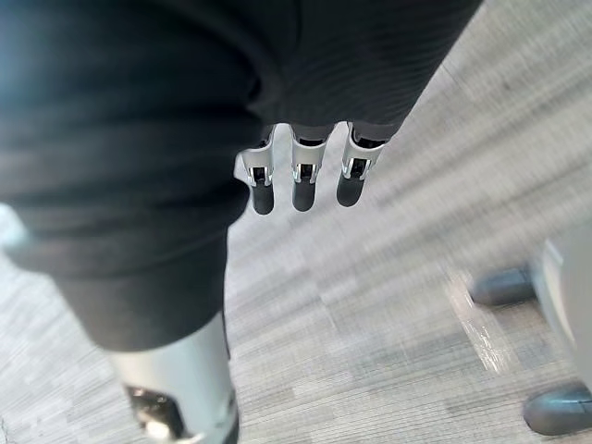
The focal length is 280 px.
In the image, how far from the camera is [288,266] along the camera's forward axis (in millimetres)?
742

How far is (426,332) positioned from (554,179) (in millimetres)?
348

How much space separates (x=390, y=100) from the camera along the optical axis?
0.082m

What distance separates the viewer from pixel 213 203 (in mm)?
61

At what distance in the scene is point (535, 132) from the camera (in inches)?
19.11

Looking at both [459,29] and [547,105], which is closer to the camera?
[459,29]

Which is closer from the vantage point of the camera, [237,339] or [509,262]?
[509,262]

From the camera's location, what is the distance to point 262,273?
2.600 feet

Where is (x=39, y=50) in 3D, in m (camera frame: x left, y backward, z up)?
(0.034, -0.038, 0.025)

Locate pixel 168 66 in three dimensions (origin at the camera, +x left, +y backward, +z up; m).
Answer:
(0.019, -0.045, 0.027)

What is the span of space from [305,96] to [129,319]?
71 millimetres

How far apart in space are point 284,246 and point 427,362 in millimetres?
411

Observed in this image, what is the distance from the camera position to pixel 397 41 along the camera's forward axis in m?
0.063

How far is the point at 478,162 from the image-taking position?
52.6 centimetres

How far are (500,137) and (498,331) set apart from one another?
350mm

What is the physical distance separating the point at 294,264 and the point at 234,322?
0.938ft

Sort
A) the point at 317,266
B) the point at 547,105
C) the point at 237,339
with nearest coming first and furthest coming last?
the point at 547,105 < the point at 317,266 < the point at 237,339

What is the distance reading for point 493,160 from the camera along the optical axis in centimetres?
51.5

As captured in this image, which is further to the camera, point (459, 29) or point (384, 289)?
point (384, 289)

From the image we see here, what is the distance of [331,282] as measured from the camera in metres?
0.673

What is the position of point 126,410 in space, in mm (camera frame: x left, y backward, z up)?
(694, -1197, -755)

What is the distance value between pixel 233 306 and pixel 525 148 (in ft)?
2.555

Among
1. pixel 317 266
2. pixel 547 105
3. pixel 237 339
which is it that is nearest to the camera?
pixel 547 105
